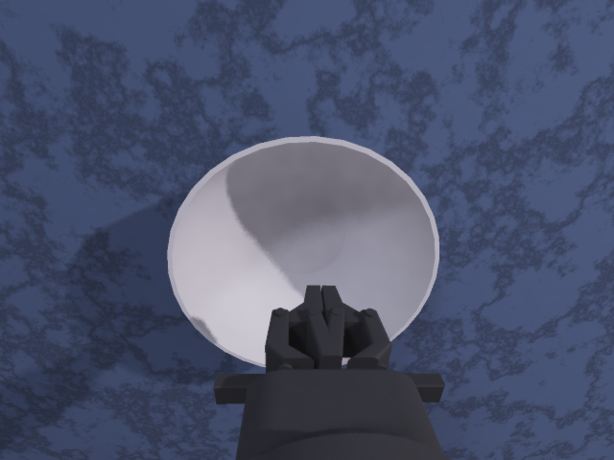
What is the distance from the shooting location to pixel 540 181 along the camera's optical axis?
24.6 centimetres

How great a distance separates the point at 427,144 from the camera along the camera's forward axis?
228 mm

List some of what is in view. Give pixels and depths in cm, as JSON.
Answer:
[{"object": "bowl", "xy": [300, 240], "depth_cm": 25.1}]

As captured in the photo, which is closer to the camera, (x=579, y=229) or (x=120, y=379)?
(x=579, y=229)

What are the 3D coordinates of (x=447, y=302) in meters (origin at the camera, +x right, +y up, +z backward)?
(0.139, -0.071, -0.293)

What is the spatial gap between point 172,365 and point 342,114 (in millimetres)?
294

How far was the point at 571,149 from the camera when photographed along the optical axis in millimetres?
236

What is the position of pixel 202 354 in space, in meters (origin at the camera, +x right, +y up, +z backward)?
(-0.106, -0.127, -0.304)

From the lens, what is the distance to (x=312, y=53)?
0.652ft

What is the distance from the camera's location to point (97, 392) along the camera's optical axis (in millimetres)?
318

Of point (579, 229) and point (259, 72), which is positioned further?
point (579, 229)

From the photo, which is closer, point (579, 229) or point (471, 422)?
point (579, 229)

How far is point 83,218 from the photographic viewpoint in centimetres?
23.8

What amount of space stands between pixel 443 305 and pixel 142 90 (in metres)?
0.314

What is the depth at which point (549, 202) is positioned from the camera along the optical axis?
0.254 m

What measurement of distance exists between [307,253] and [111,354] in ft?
0.738

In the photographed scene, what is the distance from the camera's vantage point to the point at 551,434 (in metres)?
0.395

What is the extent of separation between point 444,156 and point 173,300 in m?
0.265
